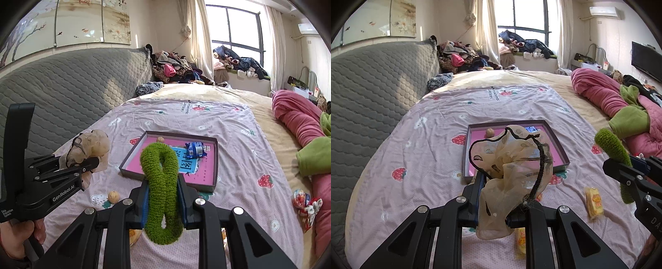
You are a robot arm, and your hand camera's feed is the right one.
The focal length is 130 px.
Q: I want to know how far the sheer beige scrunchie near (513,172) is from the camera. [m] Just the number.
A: 0.072
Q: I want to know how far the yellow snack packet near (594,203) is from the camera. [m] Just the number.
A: 0.214
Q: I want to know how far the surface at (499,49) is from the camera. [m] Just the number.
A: 2.069
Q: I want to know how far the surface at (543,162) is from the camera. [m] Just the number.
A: 0.068
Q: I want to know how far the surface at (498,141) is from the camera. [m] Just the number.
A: 0.103
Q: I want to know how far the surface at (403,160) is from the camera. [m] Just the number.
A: 0.371
